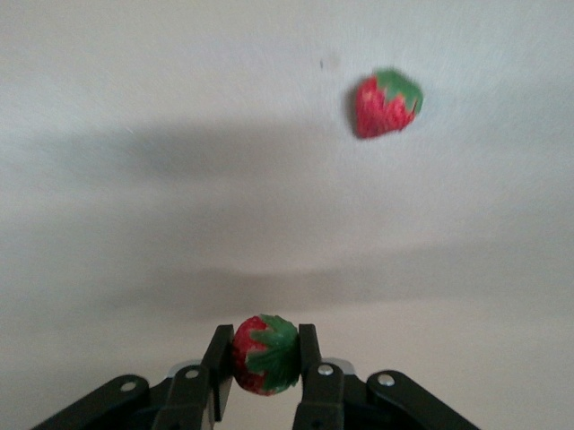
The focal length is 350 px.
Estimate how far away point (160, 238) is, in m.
0.210
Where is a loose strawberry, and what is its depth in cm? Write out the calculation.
Location: (386, 104)
Opposite edges: (352, 104), (423, 101)
Size in pixels = sqrt((423 - 352)^2 + (104 - 101)^2) = 71 px
Actual size ≈ 3.4 cm
Distance from the camera = focal length * actual size / size in pixels = 350 * 3.4 / 71 = 16.8 cm
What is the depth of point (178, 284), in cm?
21.8
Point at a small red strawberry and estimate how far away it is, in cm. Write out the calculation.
Location: (266, 356)
Opposite edges: (266, 314), (266, 395)
Size in pixels = 395 - 314 = 81 px
Actual size ≈ 3.2 cm
Distance from the camera = focal length * actual size / size in pixels = 350 * 3.2 / 81 = 13.8 cm
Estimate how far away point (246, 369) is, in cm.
13.9
